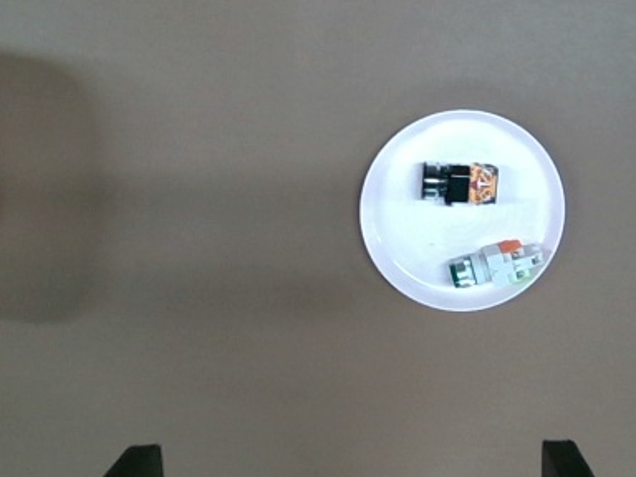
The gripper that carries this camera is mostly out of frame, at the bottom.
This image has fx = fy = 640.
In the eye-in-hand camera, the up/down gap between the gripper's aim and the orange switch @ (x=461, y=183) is 46 mm up.
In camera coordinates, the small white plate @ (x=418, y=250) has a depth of 602 mm.
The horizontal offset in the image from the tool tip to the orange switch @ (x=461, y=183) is 73 mm to the right.
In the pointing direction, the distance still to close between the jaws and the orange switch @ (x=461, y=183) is 408 mm.
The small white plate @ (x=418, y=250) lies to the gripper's right.
